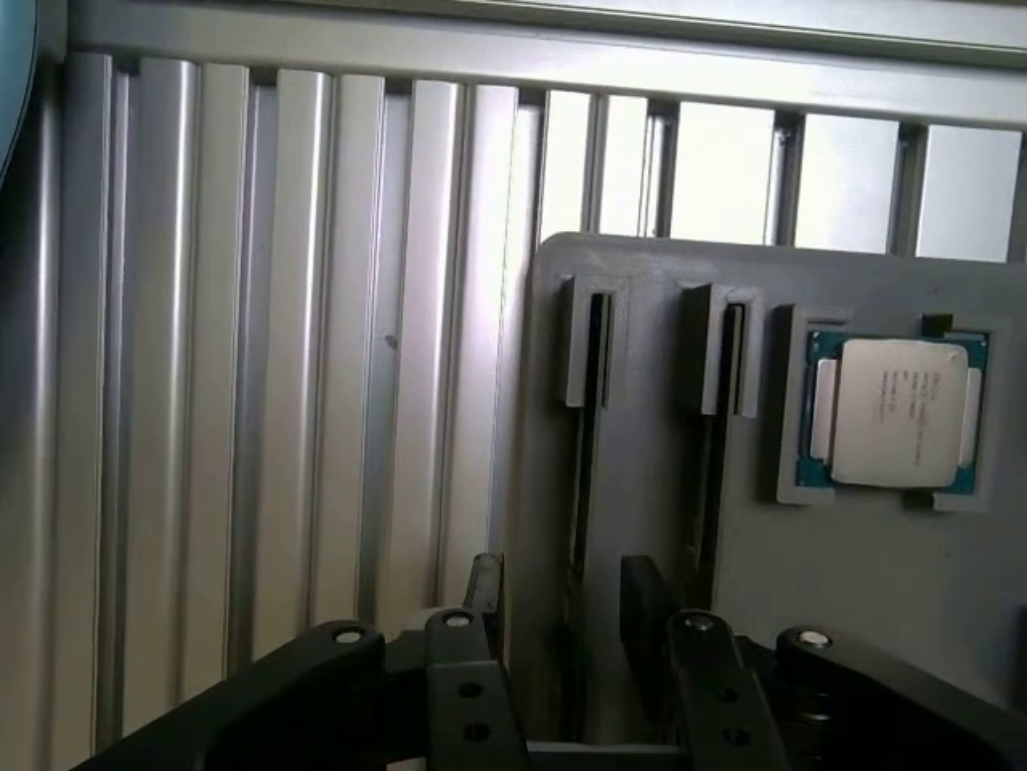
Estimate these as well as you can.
Find the true width of the silver square processor chip at (901,386). Answer in a sentence.

The width across the silver square processor chip at (901,386) works out to 1.5 inches.

